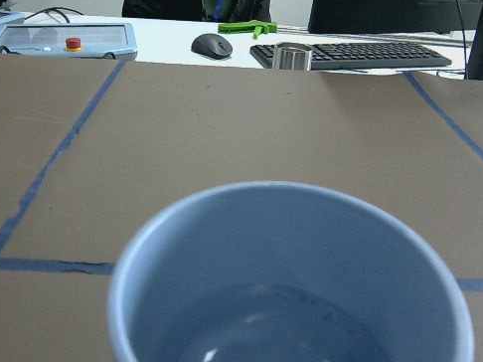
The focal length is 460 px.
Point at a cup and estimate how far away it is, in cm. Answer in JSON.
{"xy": [293, 56], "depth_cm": 67.1}
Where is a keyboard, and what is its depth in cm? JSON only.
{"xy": [384, 54], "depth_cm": 105.0}
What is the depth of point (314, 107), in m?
0.537
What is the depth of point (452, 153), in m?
0.453
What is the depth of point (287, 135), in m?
0.466
